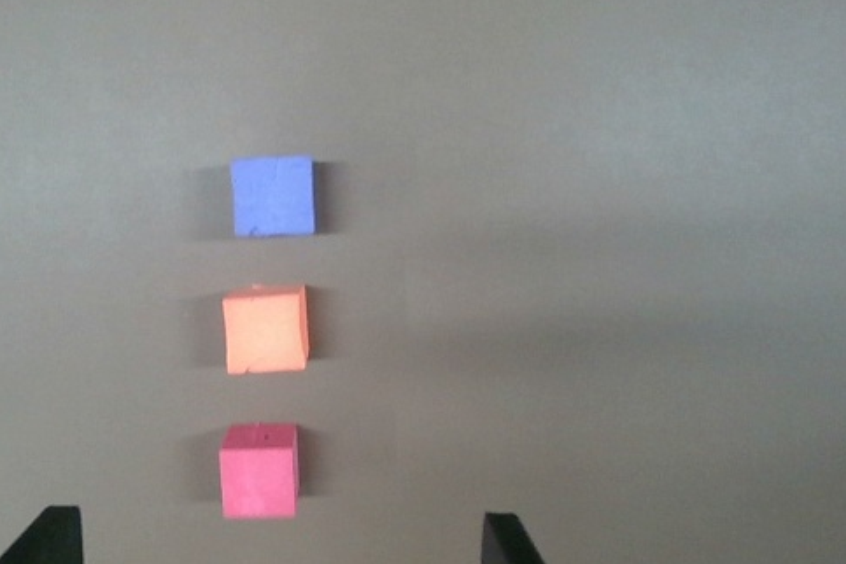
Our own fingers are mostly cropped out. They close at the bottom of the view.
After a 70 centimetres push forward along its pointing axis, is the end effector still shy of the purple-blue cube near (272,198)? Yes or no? no
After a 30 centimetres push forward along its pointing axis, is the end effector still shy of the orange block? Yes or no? yes
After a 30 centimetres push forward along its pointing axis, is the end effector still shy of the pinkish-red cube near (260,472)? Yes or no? yes
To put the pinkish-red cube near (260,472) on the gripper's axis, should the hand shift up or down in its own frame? down
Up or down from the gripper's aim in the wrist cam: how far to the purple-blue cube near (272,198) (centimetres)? 10.4 centimetres up
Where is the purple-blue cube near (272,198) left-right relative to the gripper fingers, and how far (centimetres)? 3.1 centimetres left
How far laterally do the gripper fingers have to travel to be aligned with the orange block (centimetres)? 3.8 centimetres left
